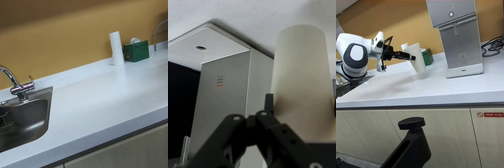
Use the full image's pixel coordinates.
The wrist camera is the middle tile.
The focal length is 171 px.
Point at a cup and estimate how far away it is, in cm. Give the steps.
Position in the image: (302, 70)
Endpoints: (271, 87), (331, 81)
Apparent size = √((331 − 271)² + (87 − 81)²) = 60 px
Actual size ≈ 6.1 cm
Depth = focal length × actual size ÷ apparent size = 171 × 6.1 ÷ 60 = 17.4 cm
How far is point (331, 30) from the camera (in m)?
0.298
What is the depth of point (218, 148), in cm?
8.7
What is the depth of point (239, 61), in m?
0.361
